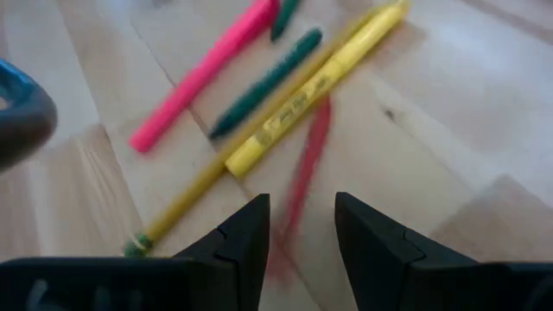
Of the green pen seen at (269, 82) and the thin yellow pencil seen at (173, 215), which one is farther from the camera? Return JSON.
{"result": "green pen"}
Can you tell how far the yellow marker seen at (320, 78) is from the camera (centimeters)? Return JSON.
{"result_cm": 14}
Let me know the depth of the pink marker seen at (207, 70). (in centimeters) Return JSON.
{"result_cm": 16}
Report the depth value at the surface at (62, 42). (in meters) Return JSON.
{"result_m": 0.21}
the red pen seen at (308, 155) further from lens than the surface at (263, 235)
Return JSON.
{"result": true}
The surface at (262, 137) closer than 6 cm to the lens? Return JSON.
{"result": false}
